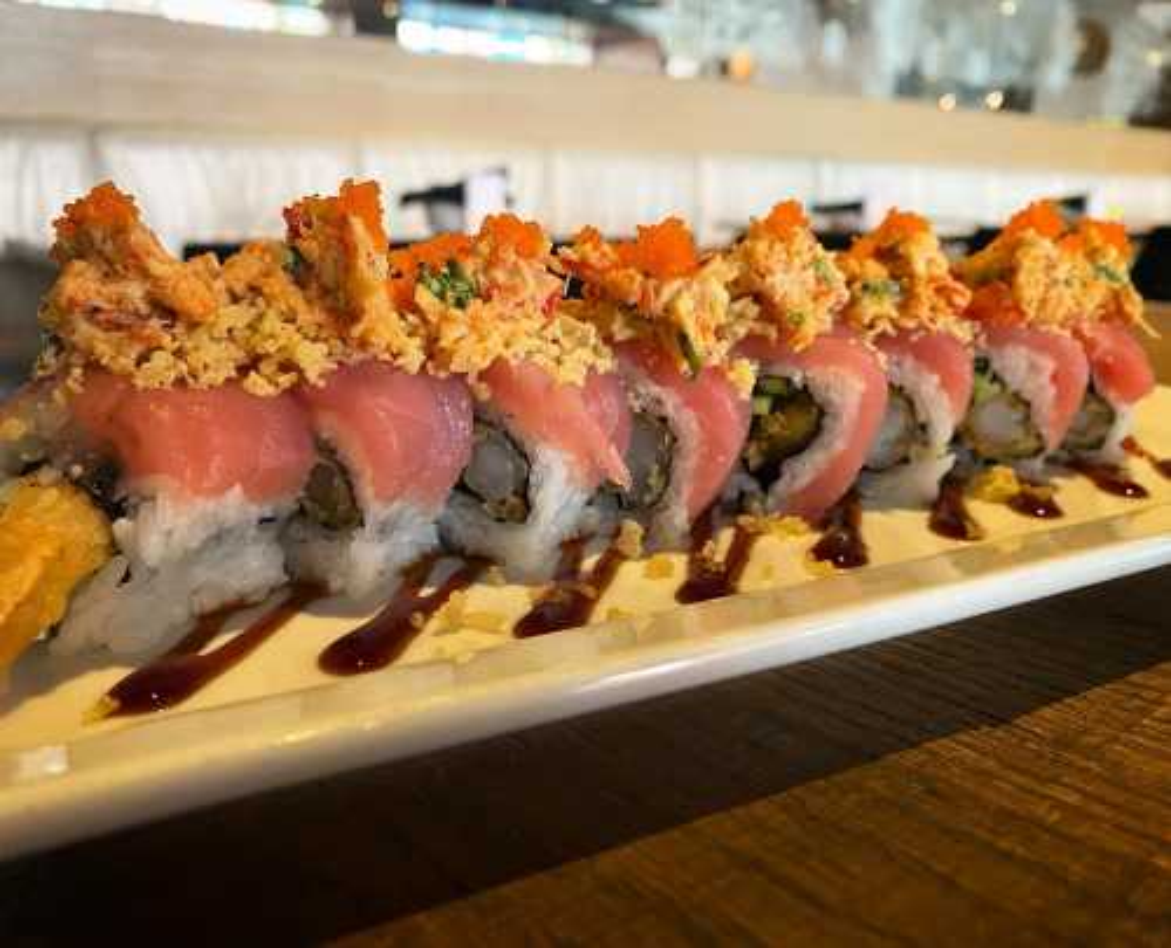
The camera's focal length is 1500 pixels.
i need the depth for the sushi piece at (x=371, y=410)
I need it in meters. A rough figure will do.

Roughly 0.24 m

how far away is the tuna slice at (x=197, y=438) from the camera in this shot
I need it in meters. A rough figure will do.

Roughly 0.22 m

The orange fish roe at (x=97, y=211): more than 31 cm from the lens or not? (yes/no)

No

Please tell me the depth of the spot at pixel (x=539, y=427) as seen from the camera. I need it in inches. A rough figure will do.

Roughly 10 in

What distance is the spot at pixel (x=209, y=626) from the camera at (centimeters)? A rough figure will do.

Roughly 23 cm

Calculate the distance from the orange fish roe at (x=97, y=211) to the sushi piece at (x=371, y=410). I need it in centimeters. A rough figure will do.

Roughly 5 cm

